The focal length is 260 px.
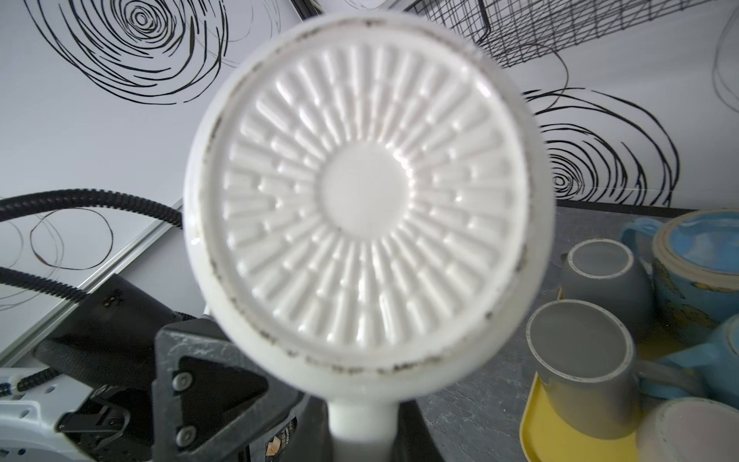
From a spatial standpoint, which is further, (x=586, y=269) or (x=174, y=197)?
(x=174, y=197)

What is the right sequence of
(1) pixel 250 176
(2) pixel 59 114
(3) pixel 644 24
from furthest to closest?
(2) pixel 59 114, (3) pixel 644 24, (1) pixel 250 176

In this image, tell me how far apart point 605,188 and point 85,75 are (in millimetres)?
967

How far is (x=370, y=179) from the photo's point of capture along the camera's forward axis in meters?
0.06

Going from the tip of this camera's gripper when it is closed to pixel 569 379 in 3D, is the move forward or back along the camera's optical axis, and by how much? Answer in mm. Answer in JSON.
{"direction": "forward", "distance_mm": 122}

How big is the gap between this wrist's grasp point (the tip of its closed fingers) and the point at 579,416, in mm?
287

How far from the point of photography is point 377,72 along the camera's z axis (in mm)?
61

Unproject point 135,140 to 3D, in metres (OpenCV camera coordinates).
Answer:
(-0.471, -0.174, 0.538)

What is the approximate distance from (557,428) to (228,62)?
32.71 inches

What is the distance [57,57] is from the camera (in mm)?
468

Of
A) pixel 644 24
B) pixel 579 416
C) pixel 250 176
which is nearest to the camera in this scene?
pixel 250 176

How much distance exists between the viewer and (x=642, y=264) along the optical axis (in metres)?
0.27

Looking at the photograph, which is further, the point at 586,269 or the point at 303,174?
the point at 586,269

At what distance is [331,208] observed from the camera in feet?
0.20

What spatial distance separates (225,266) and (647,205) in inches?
23.65

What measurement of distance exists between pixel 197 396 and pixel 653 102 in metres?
0.55

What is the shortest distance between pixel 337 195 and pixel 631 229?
0.38m

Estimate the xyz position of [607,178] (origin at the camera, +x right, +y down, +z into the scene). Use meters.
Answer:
(0.414, -0.080, 0.431)

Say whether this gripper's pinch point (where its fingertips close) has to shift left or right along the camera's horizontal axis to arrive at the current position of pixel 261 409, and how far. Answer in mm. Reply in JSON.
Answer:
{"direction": "left", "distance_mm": 38}

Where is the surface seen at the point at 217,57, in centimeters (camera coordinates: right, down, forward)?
(-32.5, -36.5, 58.4)

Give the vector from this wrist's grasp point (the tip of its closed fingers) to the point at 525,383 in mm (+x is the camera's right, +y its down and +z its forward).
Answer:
(210, 133, 234)

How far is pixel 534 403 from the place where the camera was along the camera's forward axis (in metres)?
0.30

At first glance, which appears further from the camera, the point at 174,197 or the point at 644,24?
the point at 174,197

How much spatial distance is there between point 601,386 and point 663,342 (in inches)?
6.12

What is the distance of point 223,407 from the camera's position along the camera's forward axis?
12.4 centimetres

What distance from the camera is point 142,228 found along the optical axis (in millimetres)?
564

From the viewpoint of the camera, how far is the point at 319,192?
0.201ft
